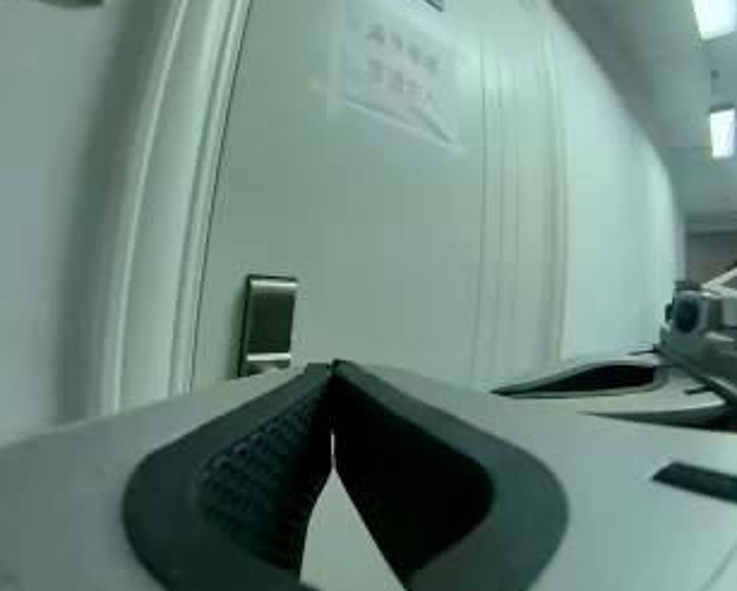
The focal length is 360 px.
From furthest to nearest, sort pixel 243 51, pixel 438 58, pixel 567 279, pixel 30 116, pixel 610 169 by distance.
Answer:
1. pixel 610 169
2. pixel 567 279
3. pixel 438 58
4. pixel 243 51
5. pixel 30 116

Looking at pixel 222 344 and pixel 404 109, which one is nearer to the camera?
pixel 222 344

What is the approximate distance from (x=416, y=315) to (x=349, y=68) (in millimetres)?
465

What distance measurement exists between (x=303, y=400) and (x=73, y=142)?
42.1 cm

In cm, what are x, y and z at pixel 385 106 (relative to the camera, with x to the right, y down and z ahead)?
(3.8, -33.3, 59.0)

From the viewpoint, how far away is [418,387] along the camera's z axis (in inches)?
4.17

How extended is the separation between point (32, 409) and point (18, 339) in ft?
0.282

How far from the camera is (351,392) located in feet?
0.348

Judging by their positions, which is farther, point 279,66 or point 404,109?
point 404,109

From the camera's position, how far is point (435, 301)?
0.730 m

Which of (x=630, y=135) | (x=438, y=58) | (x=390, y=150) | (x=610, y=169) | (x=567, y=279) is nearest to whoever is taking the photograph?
(x=390, y=150)

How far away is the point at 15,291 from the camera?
0.299 m

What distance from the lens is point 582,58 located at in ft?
4.141

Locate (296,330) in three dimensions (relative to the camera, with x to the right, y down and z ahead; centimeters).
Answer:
(-10.4, 5.3, 53.9)

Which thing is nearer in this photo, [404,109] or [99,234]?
[99,234]

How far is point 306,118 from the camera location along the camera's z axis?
49.5 cm

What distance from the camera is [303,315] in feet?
1.784

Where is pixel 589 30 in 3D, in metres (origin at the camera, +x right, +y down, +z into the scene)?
(1.167, -1.213, 1.370)

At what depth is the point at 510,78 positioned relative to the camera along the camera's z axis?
0.854m

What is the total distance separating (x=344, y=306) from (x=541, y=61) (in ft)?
3.426

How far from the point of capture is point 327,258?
0.556m

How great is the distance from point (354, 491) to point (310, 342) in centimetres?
45.9

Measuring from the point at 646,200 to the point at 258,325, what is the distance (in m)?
2.488
